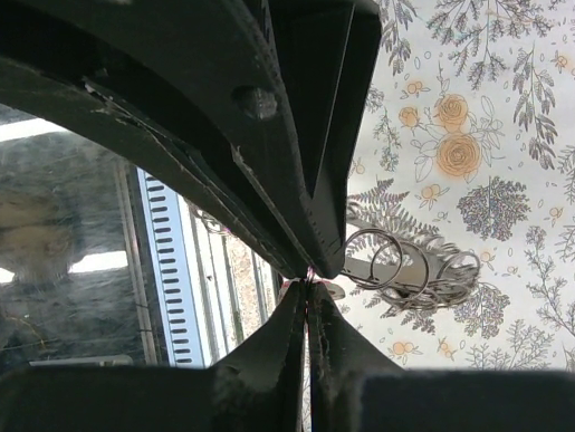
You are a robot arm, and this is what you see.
Q1. Is point (x=357, y=392) or point (x=333, y=354) the nearer one?
A1. Point (x=357, y=392) is closer.

Q2. For this image, determine the depth of point (x=58, y=212).
A2. About 49.3 centimeters.

Q3. What distance separates point (x=247, y=141) from the camera?
A3. About 8.8 centimeters from the camera.

Q4. Compare the depth of point (x=58, y=84) and point (x=202, y=159). Which is farther?
A4. point (x=202, y=159)

Q5. How far is point (x=201, y=174) from where the picture was taken?
A5. 10.2 centimeters.

